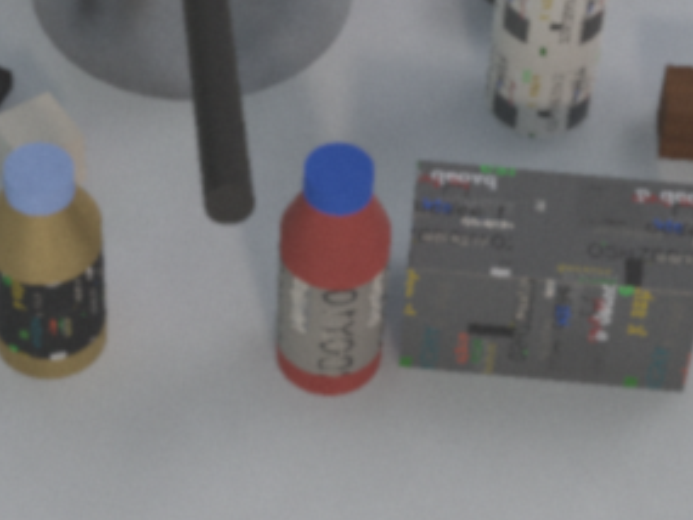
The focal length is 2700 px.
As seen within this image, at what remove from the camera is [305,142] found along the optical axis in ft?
4.333

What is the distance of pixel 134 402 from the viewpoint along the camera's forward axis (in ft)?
3.987

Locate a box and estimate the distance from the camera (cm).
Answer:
(553, 275), 118.0 cm

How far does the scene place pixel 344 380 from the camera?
1.215m

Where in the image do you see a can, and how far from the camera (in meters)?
(550, 3), 1.252 meters

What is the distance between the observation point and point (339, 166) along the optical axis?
114.1 centimetres

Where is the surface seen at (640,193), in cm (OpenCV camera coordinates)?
(13.2, -3.0, 121.3)

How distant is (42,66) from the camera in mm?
1346

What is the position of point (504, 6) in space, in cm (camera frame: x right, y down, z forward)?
(7.4, -11.9, 127.4)

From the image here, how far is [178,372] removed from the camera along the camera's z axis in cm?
122.7

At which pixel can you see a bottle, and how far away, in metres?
(44, 266), 1.160 metres

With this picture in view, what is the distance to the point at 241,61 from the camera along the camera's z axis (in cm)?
131.9

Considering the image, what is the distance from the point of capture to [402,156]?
1.317 meters
